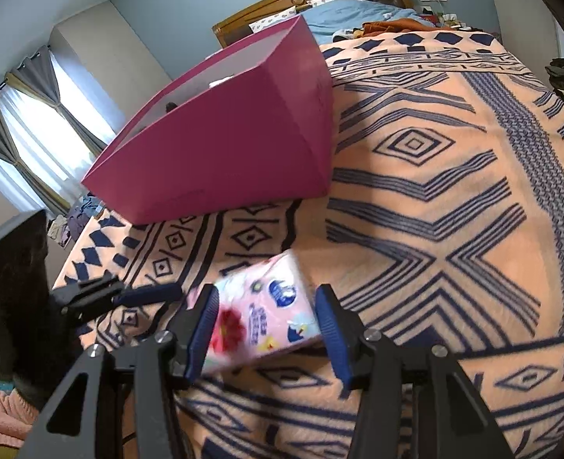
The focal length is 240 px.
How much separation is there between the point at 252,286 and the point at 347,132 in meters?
0.170

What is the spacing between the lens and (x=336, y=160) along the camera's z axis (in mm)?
196

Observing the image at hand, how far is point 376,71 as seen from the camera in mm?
260

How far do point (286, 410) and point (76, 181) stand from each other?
287.9 cm

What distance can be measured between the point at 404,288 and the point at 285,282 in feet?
0.217

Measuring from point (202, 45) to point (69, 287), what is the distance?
9.122 ft

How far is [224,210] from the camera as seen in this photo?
0.223m

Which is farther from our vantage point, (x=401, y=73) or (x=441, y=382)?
(x=401, y=73)

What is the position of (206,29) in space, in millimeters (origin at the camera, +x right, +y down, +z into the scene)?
(-733, -2073, 1738)

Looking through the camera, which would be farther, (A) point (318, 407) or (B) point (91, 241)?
(B) point (91, 241)

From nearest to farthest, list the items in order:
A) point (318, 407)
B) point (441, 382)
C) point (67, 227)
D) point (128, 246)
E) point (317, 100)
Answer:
1. point (441, 382)
2. point (318, 407)
3. point (317, 100)
4. point (128, 246)
5. point (67, 227)

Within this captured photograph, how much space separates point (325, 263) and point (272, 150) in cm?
8.0

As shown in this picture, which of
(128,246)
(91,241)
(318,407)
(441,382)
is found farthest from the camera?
(91,241)

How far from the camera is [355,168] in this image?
180 millimetres

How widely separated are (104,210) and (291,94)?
506 mm

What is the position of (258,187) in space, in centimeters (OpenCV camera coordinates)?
(-1.8, -3.3, 18.5)

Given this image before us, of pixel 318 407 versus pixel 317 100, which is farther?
pixel 317 100

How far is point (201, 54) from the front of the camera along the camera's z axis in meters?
2.033

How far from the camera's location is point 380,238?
0.139 m

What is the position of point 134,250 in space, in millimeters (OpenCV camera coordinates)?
(-188, 27, 265)

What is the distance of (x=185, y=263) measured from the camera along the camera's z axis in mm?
206

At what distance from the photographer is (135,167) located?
0.187 m

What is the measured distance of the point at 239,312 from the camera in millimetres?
120
